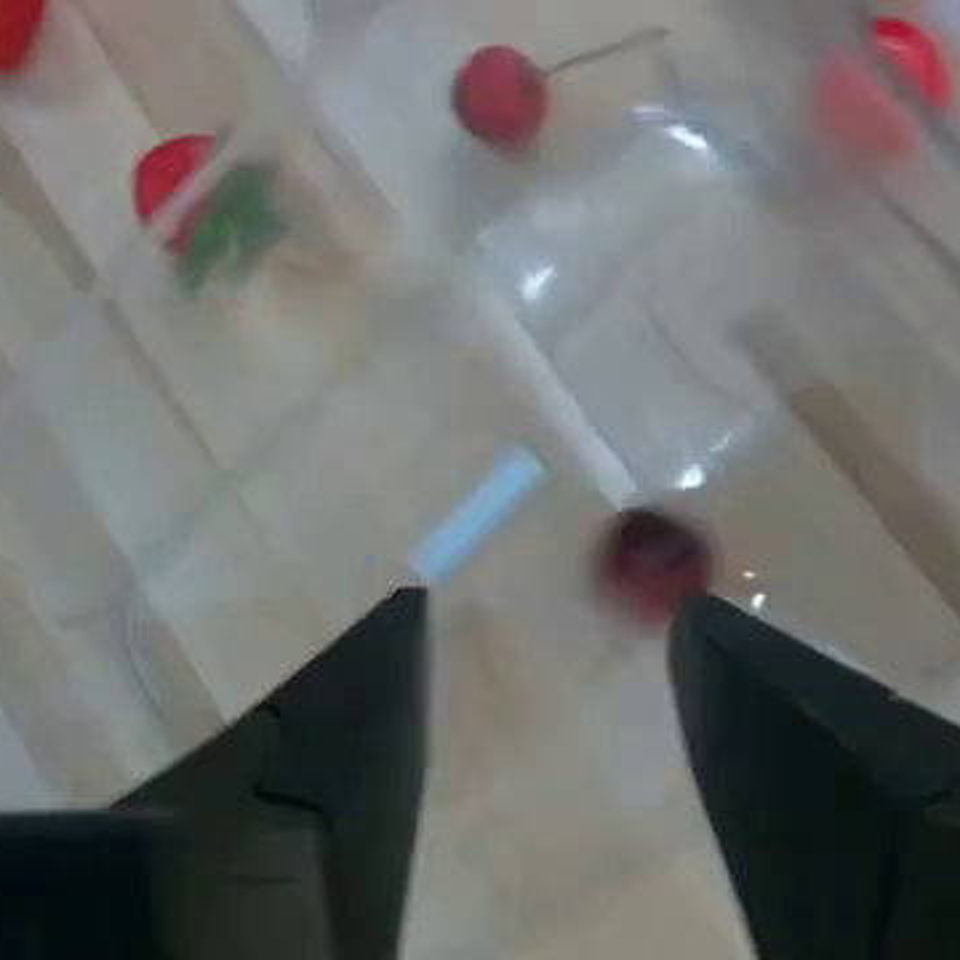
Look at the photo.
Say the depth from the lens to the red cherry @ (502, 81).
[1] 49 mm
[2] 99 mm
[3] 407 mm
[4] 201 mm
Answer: 4
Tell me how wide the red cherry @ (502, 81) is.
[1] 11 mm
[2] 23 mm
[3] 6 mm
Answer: 2
